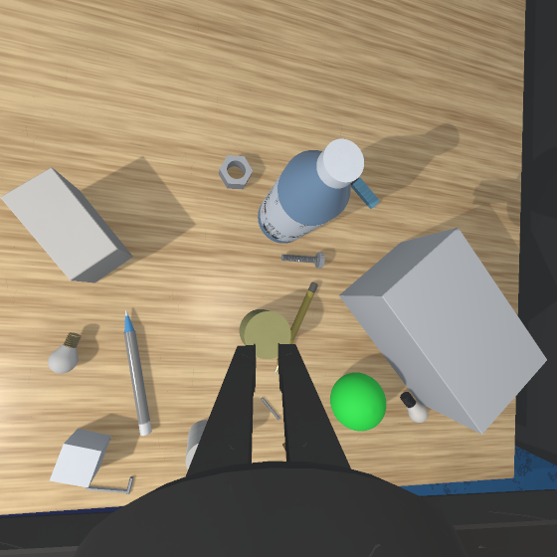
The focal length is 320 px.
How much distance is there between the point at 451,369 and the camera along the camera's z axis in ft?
1.014

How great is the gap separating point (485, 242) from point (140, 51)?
49.8cm

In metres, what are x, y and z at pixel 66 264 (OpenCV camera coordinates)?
(-0.179, -0.012, 0.266)

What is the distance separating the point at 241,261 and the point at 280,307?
0.236 ft

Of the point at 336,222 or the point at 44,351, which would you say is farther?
the point at 336,222

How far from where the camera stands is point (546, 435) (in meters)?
0.528

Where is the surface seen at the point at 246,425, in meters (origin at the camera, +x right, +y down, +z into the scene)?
(-0.008, 0.037, 0.080)

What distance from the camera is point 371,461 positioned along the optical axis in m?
0.391

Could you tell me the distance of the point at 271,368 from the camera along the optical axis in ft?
1.203

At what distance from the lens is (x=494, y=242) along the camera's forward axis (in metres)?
0.450

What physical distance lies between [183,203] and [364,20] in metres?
0.344

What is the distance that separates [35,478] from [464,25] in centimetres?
76.8

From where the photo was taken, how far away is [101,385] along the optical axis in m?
0.325

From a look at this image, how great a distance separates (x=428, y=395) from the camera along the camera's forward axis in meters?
0.364

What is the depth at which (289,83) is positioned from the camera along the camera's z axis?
1.274 feet

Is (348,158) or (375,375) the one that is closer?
(348,158)

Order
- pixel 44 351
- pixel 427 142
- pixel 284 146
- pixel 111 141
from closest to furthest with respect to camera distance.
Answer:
pixel 44 351
pixel 111 141
pixel 284 146
pixel 427 142
